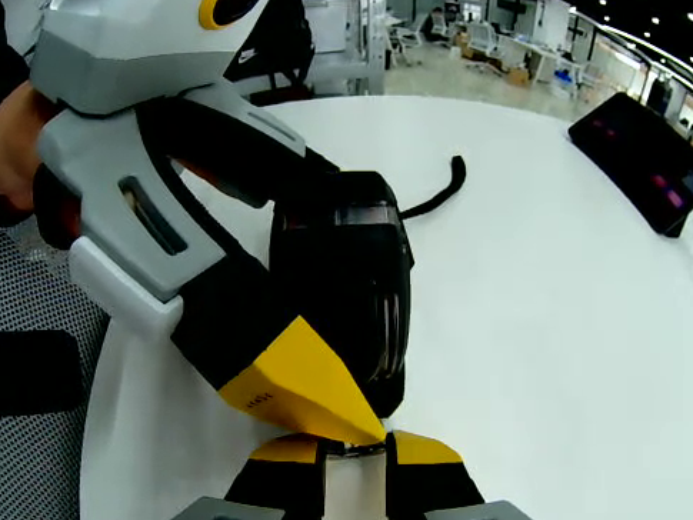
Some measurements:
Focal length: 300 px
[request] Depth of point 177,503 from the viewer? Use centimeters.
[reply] 9.6 cm
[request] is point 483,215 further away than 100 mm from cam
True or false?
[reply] true
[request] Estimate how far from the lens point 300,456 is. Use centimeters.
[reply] 8.1 cm
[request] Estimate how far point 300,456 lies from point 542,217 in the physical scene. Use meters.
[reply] 0.253 m
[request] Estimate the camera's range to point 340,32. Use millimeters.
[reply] 852 mm
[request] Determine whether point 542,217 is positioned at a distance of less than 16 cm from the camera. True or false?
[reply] false
